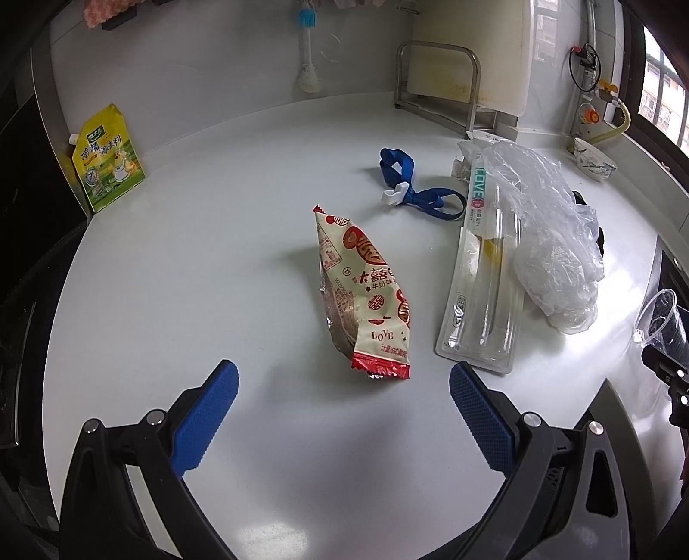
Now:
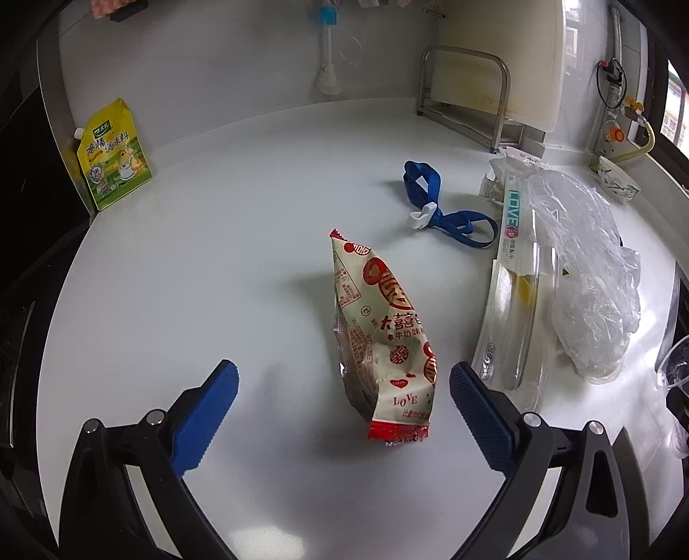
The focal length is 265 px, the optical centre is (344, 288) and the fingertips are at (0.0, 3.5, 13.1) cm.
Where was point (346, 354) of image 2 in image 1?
[331, 309]
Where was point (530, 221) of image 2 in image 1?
[494, 192]
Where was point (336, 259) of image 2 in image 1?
[320, 229]
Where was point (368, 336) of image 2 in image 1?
[350, 292]
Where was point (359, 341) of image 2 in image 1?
[342, 298]
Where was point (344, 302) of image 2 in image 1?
[328, 266]
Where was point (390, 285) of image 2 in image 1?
[366, 246]
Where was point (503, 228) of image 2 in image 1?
[470, 200]
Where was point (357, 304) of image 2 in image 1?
[339, 267]
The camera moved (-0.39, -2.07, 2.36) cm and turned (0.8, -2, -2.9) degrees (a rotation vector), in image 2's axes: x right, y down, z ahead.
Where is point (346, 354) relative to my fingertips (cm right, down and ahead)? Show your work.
Same point in image 1: (331, 309)
Lens distortion: small
With the camera's turn undone = (331, 309) rotated by (-0.8, 2, 2.9) degrees = (339, 312)
Parallax in y = 312 − 354 = -42 px
Pixels from centre = 312 − 288 = 24 px
Depth = (focal length × move down − pixels from centre × move ahead) / parallax = (265 × (-2.07) − 24 × 2.36) / (-42) = (-548.55 − 56.64) / (-42) = -605.19 / (-42) = 14.4 cm
Right of the camera = (x − centre x) × depth / focal length = (346 − 344) × 14.4 / 265 = 0.1 cm
Down from the camera = (y − centre y) × depth / focal length = (354 − 288) × 14.4 / 265 = 3.6 cm
From the fingertips = (right, down, depth) − fingertips = (0.1, 3.6, 14.4) − (0.0, 3.5, 13.1) = (0.1, 0.1, 1.3) cm
Between the fingers? maybe
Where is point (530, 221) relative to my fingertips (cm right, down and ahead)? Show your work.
Same point in image 1: (494, 192)
Lens distortion: too large to triangulate
Depth ≈ 16.3 cm
Right of the camera ≈ 14.4 cm
Down from the camera ≈ -5.2 cm
From the fingertips = (right, down, depth) − fingertips = (14.4, -5.2, 16.3) − (0.0, 3.5, 13.1) = (14.4, -8.7, 3.2) cm
Between the fingers? no
